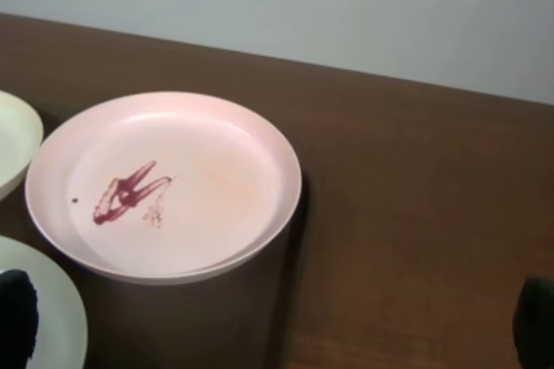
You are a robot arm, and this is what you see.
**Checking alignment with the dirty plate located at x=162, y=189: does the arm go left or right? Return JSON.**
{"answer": "left"}

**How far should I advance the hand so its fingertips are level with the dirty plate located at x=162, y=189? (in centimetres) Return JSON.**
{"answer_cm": 23.8}

